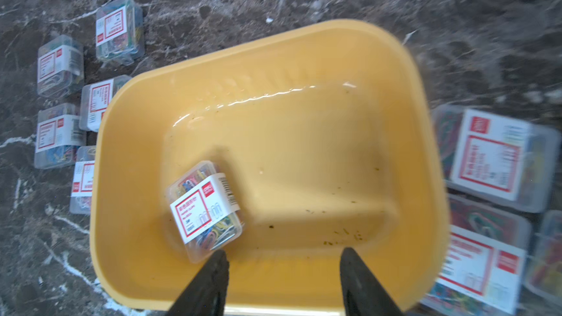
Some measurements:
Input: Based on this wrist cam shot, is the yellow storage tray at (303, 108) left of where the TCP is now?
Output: Nope.
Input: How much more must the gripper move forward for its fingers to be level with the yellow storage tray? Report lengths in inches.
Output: ~5.1 inches.
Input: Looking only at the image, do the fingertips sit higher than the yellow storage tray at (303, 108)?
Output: Nope.
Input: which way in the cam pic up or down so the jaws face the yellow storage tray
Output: Up.
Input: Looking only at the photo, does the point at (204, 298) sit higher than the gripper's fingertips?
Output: Nope.
